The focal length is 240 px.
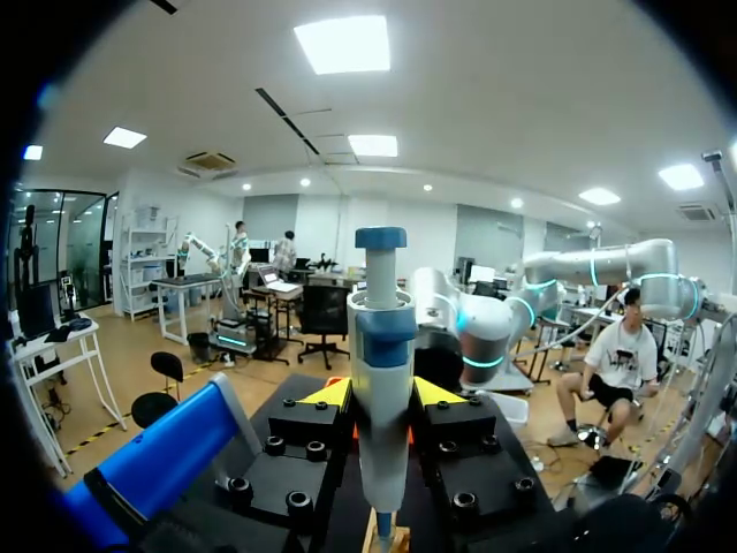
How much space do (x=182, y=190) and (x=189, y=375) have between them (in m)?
3.872

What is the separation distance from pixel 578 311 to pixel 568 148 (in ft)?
6.917

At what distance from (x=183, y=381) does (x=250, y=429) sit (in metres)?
2.155

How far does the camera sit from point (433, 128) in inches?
87.16

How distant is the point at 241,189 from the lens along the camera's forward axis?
4568 millimetres

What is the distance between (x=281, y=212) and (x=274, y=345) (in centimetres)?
381.4

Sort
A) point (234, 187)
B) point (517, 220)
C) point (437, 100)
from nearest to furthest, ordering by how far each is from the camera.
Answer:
1. point (437, 100)
2. point (234, 187)
3. point (517, 220)

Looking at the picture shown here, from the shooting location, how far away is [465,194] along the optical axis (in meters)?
4.272

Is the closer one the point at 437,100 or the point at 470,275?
the point at 437,100

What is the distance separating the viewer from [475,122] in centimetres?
191.4

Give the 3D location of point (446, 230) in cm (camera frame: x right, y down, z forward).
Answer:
(148.2, -126.8, 522.5)

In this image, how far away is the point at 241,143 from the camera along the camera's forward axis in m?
2.477

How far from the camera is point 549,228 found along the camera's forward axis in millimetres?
4929

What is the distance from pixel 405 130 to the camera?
2.358m

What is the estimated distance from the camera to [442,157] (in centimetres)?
297.7

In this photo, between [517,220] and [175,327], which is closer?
[175,327]

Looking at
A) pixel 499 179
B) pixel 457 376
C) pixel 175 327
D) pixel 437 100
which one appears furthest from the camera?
pixel 499 179

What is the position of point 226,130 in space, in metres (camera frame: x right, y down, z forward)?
(-1.841, -1.885, 2.044)

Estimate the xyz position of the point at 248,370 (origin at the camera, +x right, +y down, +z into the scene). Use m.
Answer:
(-1.294, 0.812, 2.060)

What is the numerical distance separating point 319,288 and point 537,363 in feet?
9.572

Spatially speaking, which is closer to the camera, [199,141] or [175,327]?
[199,141]

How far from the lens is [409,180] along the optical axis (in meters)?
3.908

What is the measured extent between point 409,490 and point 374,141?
3137mm
